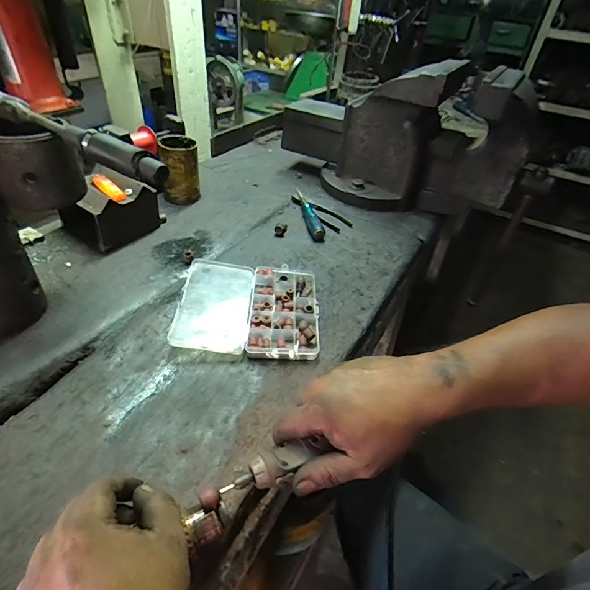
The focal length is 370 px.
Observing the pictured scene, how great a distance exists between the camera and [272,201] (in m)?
0.822

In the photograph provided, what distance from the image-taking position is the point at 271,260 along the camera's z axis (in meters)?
0.656

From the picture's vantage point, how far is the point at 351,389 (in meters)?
0.322

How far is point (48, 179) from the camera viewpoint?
0.408 metres

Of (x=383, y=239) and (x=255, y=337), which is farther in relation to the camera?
(x=383, y=239)

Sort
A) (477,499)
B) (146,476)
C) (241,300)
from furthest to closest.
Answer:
(477,499) > (241,300) > (146,476)

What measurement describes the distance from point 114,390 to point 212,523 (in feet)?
0.685

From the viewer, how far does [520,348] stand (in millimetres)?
341

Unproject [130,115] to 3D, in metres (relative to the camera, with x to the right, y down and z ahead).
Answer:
(-0.523, -0.568, 1.169)

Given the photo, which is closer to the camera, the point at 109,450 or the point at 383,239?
the point at 109,450

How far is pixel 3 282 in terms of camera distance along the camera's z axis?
441mm

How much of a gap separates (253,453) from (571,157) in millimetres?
2791

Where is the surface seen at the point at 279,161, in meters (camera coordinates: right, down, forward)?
(-0.044, -0.371, 1.023)

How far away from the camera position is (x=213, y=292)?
55.7 cm

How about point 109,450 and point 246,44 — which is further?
point 246,44

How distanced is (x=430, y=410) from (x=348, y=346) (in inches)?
8.33

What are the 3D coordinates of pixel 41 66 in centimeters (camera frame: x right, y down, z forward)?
(-51.5, -46.4, 74.9)

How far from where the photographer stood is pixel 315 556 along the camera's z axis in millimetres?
1018

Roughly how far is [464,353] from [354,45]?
1.175 m

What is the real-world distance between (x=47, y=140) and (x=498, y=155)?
728mm

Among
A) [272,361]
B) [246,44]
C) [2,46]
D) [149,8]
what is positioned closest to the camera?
[272,361]

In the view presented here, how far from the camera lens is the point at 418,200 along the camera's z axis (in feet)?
2.658

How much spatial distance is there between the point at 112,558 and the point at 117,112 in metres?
1.230
